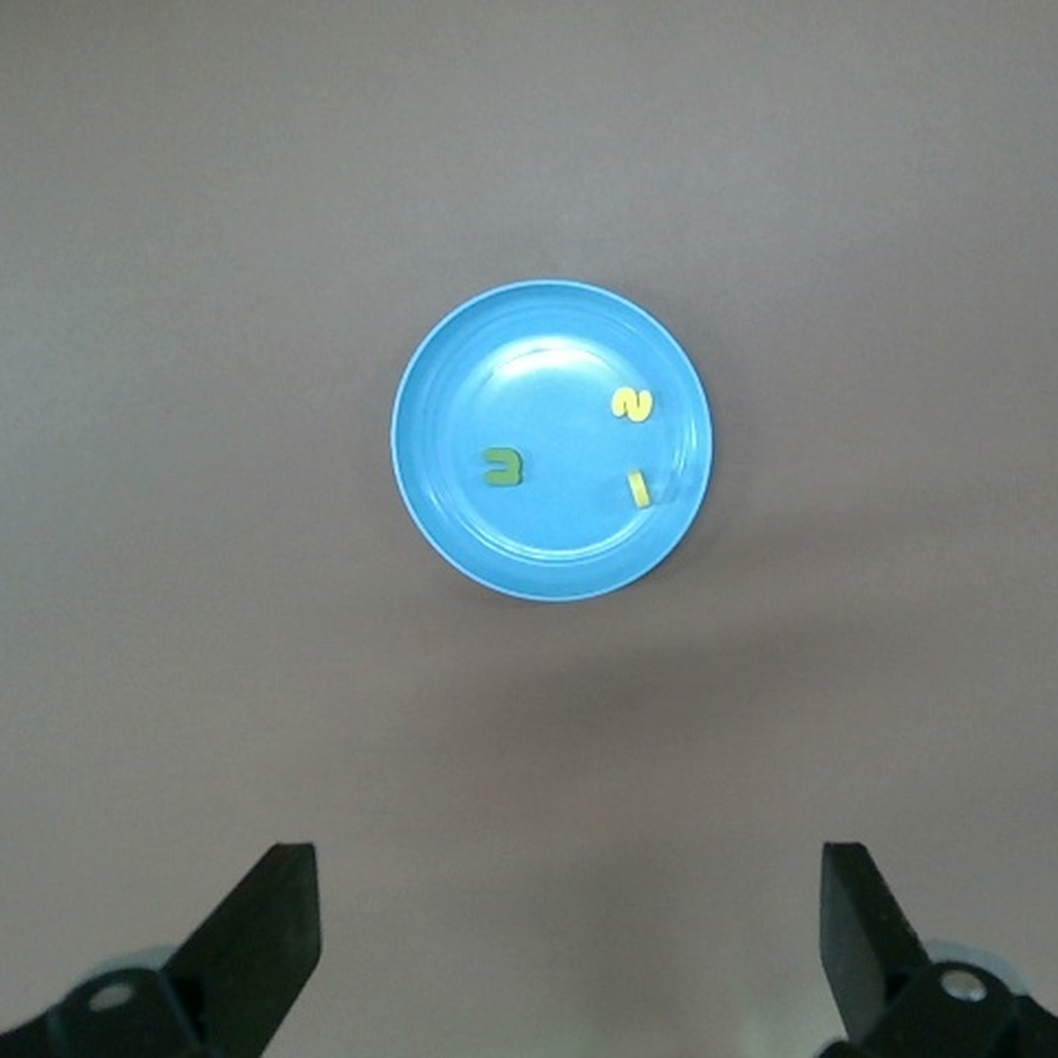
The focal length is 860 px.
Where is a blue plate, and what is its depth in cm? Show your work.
Pixel: (543, 373)
Opposite edges: (393, 440), (713, 440)
Apparent size = 713 - 393 = 320 px
Actual size ≈ 19.7 cm
Distance from the camera = focal length * actual size / apparent size = 860 * 19.7 / 320 = 52.9 cm
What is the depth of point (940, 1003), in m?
0.100
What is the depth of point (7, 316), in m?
0.539
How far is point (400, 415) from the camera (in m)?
0.524
